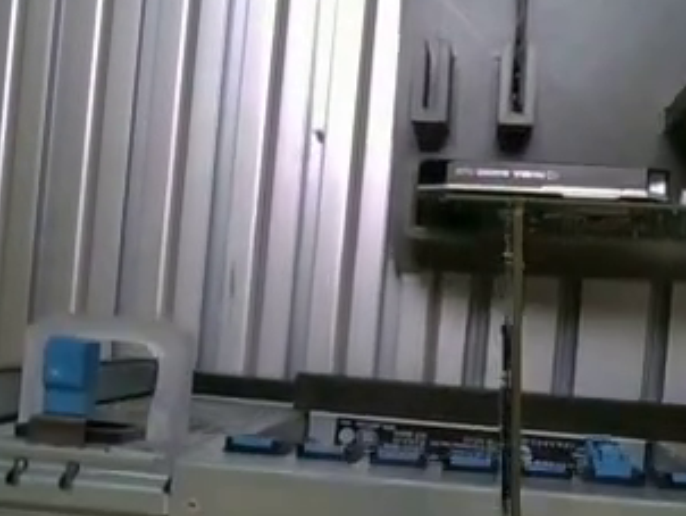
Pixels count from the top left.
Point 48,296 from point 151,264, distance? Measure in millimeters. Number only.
48
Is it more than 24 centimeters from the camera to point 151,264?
Yes
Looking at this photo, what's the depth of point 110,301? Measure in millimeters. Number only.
409
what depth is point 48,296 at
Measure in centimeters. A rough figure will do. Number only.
41
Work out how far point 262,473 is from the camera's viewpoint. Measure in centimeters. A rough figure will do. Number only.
23
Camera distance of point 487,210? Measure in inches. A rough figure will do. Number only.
13
